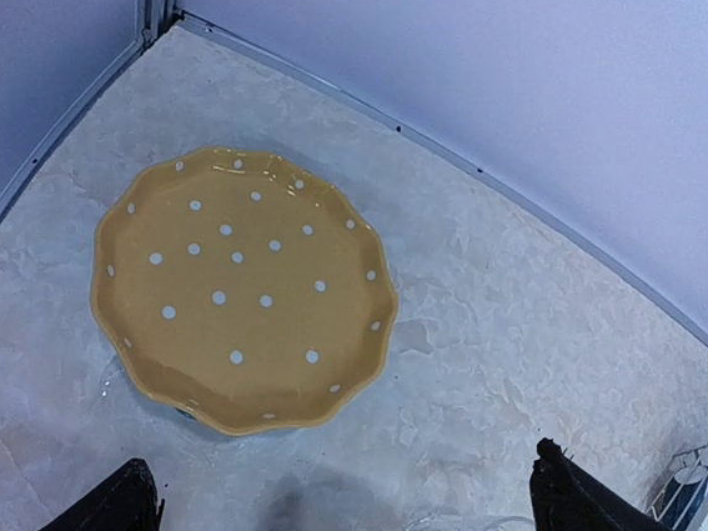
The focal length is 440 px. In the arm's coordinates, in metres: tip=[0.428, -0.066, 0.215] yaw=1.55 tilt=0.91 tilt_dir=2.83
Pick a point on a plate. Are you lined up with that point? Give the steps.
Plate: at (245, 296)
Spot straight below the gripper: (235, 457)
Gap right in the image ≈ -0.003 m
Gap up in the image ≈ 0.099 m
Image right, in the arm's axes = (cos(yaw), sin(yaw)) = (cos(1.55), sin(1.55)) = (0.021, 1.000)
Image up, in the arm's axes = (-sin(yaw), cos(yaw)) = (-1.000, 0.021)
Move = gap right × image right + gap up × image up = -0.003 × (0.021, 1.000) + 0.099 × (-1.000, 0.021) = (-0.099, -0.001) m
New position = tip + move = (0.428, -0.066) + (-0.099, -0.001) = (0.329, -0.067) m
Distance to move = √((-0.099)² + (-0.001)²) = 0.099 m
Lined up (within 0.02 m)? 0.099 ≥ 0.02, so no
